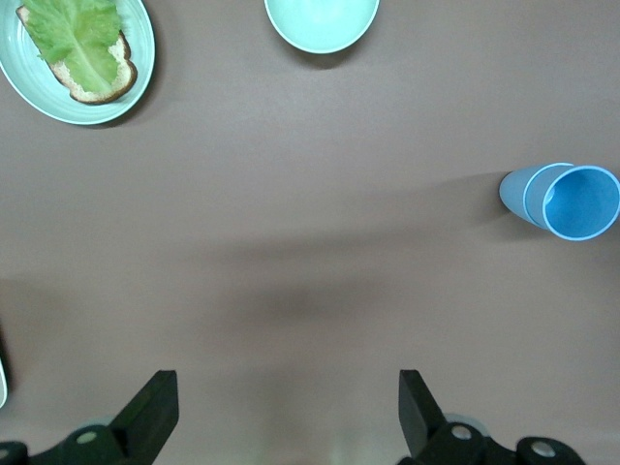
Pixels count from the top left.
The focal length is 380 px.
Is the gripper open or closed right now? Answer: Open
Give the 3D distance separating the point at (553, 387) and the green plate near (143, 44). Answer: 78.4 centimeters.
what is distance of the green bowl near (322, 21) to the camera Answer: 46.6 centimeters.
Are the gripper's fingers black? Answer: Yes, the gripper's fingers are black.
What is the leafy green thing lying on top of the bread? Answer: A lettuce leaf
Camera distance of the point at (111, 249)? Answer: 54.0 centimeters.
